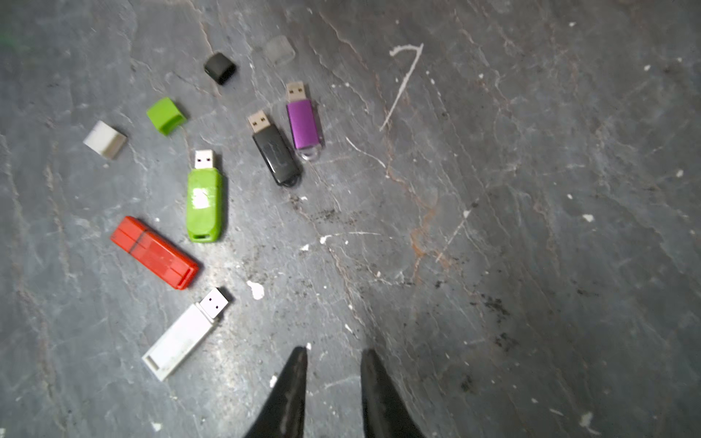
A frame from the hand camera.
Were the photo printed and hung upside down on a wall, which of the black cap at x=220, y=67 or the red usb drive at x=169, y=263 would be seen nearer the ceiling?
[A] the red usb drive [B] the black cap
[A]
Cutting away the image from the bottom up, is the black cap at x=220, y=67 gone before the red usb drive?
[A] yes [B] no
[B]
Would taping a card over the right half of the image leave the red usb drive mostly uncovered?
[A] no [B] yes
[B]
